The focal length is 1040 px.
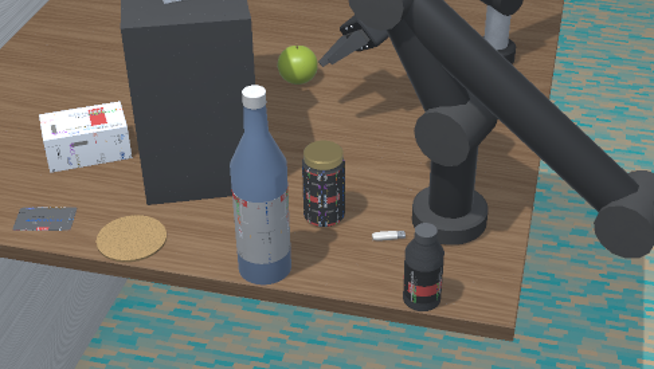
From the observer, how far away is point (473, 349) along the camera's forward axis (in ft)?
8.440

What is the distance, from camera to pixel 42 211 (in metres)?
1.619

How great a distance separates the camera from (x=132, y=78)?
1.488 m

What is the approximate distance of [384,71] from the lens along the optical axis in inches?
76.11

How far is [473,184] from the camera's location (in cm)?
152.0

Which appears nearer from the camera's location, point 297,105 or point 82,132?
point 82,132

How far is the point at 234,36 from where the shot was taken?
1.472 metres

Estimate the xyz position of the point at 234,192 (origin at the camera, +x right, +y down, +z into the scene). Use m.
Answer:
(-0.124, 0.011, 1.405)

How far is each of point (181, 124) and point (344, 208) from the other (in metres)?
0.274

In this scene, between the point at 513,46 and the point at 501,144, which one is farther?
the point at 513,46

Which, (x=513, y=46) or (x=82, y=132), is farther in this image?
(x=513, y=46)

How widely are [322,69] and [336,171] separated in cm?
46.7

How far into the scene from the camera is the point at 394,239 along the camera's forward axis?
1.554 metres

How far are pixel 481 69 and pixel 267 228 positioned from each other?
0.361 meters

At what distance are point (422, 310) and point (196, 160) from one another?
42.1 centimetres

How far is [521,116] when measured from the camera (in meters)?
1.393

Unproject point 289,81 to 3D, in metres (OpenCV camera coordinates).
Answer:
(-0.067, -0.186, 1.878)
